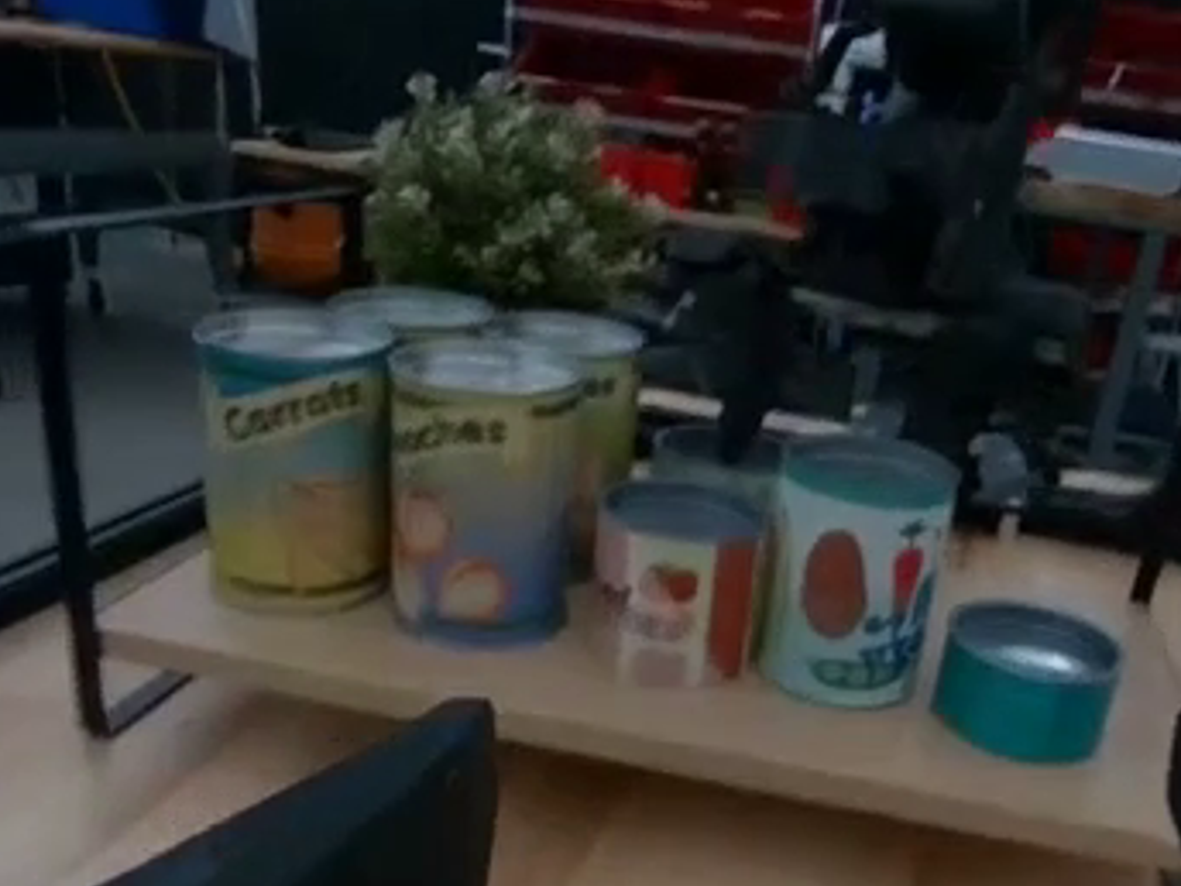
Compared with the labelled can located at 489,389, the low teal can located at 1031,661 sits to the right in the photo.
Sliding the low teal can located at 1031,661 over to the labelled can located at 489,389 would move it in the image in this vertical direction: up.
